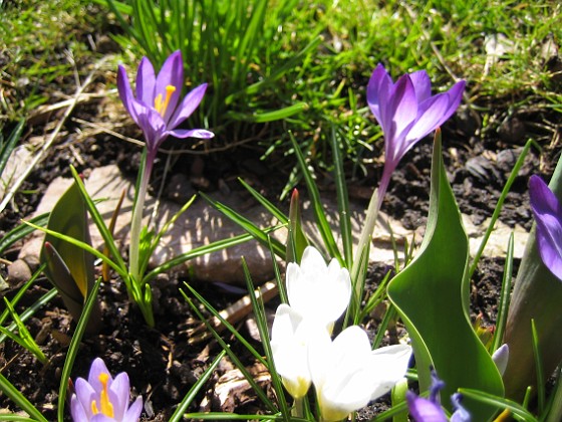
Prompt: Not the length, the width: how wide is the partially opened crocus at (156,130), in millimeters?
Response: Approximately 38 millimeters

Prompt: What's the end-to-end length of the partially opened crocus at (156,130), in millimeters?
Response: Approximately 128 millimeters

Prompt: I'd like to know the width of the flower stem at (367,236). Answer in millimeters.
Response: Approximately 5 millimeters

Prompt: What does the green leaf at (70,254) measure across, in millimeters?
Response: Approximately 23 millimeters

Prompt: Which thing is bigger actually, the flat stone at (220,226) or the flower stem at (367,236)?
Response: The flat stone

